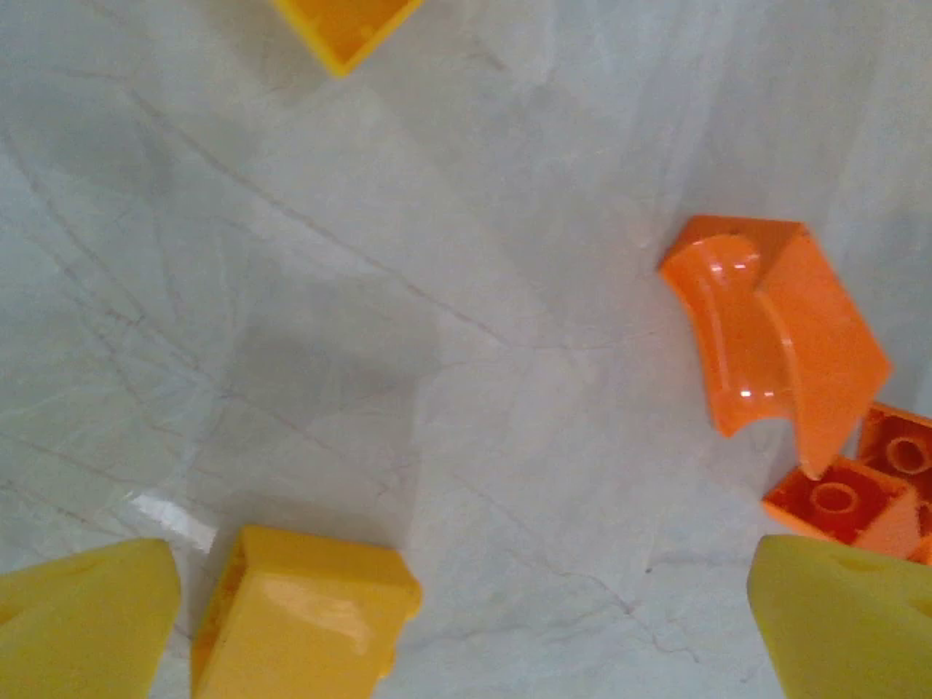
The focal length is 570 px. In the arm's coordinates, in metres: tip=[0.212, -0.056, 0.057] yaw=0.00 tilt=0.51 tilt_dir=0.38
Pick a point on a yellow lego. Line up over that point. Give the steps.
Yellow lego: pixel (309, 610)
Going straight down, the gripper lands at: (372, 462)
Error right in the picture ≈ -0.019 m
Error up in the picture ≈ -0.022 m
Picture right, in the arm's axes = (cos(yaw), sin(yaw)) = (cos(0.00), sin(0.00)) = (1.000, 0.000)
Picture up, in the arm's axes = (-sin(yaw), cos(yaw)) = (0.000, 1.000)
Move = error right × picture right + error up × picture up = -0.019 × (1.000, 0.000) + (-0.022) × (0.000, 1.000) = (-0.019, -0.022) m
Target = tip + move = (0.212, -0.056) + (-0.019, -0.022) = (0.193, -0.078) m
Length of the move = √((-0.019)² + (-0.022)²) = 0.029 m
Already lined up (within 0.02 m)? 0.029 ≥ 0.02, so no
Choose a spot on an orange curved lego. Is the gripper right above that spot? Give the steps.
Orange curved lego: pixel (788, 348)
Going straight down, the gripper lands at: (372, 462)
Error right in the picture ≈ 0.092 m
Error up in the picture ≈ 0.022 m
Picture right, in the arm's axes = (cos(yaw), sin(yaw)) = (cos(0.00), sin(0.00)) = (1.000, 0.000)
Picture up, in the arm's axes = (-sin(yaw), cos(yaw)) = (0.000, 1.000)
Move = error right × picture right + error up × picture up = 0.092 × (1.000, 0.000) + 0.022 × (0.000, 1.000) = (0.092, 0.022) m
Target = tip + move = (0.212, -0.056) + (0.092, 0.022) = (0.304, -0.034) m
Length of the move = √(0.092² + 0.022²) = 0.095 m
Lined up (within 0.02 m)? 0.095 ≥ 0.02, so no
